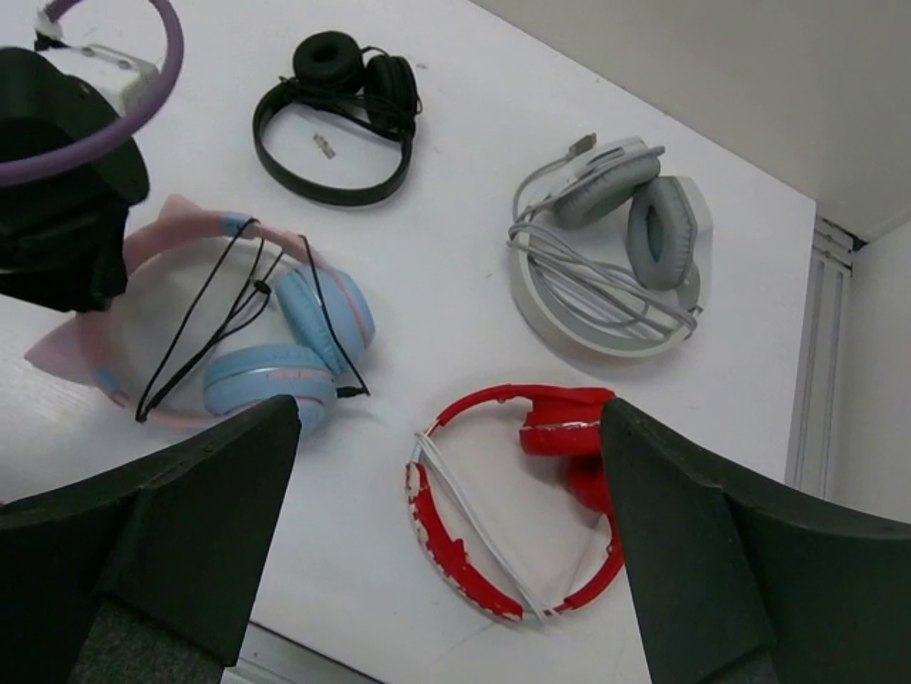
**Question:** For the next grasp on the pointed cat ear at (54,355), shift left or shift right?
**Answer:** left

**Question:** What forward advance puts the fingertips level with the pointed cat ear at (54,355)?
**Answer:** 16.3 cm

